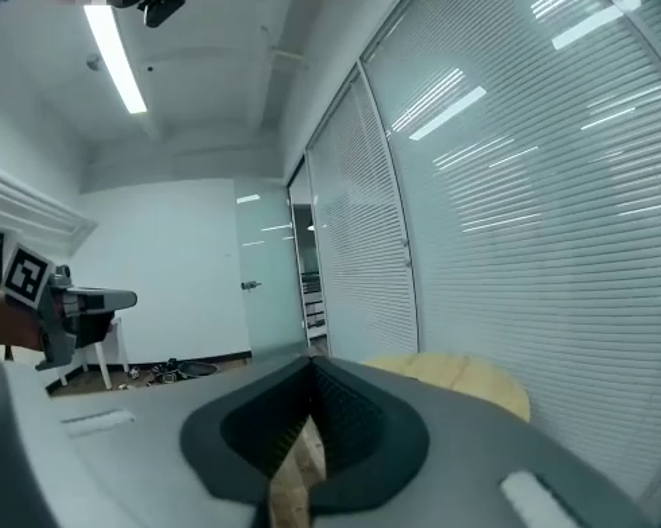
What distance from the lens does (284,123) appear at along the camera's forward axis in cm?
223.3

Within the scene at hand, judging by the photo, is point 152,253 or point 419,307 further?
point 152,253

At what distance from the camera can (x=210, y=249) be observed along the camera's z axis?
232.4cm

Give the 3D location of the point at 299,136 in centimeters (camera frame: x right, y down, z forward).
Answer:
(-30.1, -131.7, 187.2)

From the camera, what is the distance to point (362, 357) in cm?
146.0

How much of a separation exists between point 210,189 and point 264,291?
5.097 feet

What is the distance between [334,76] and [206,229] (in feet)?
7.231

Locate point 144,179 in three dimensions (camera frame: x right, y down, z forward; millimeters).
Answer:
(-2495, -1143, 1983)

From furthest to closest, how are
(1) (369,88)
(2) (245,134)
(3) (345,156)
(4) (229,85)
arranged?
(2) (245,134)
(4) (229,85)
(3) (345,156)
(1) (369,88)

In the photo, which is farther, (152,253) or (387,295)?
(152,253)

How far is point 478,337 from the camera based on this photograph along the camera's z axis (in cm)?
66.0

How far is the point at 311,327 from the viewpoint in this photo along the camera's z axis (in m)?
2.786

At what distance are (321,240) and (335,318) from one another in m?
0.741

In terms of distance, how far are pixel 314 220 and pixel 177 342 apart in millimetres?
2359

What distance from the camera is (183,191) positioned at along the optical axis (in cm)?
218.6

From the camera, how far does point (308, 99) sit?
152.4 cm

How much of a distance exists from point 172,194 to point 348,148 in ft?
7.718

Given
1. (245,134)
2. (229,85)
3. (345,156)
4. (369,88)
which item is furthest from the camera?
(245,134)

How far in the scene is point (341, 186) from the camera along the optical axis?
1.430 m

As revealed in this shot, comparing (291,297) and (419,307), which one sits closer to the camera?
(419,307)

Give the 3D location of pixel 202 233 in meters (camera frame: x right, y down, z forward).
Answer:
(-1.627, -0.385, 2.284)

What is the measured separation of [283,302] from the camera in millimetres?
2673

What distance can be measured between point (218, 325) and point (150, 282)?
1072mm
